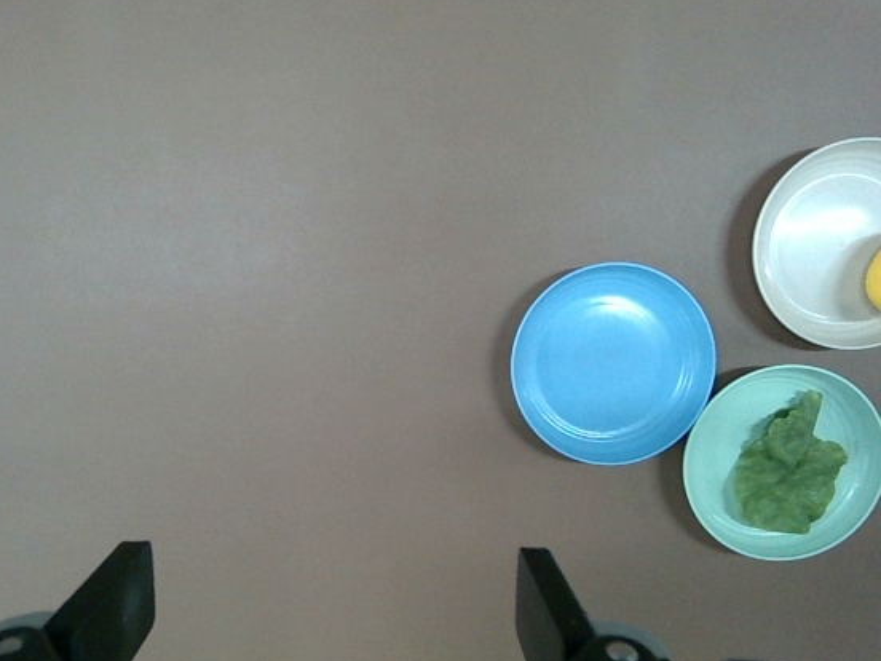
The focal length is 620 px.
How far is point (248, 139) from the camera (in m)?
0.60
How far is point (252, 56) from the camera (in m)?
0.60
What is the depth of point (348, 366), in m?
0.62
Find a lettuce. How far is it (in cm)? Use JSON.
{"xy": [789, 470], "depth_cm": 60.3}
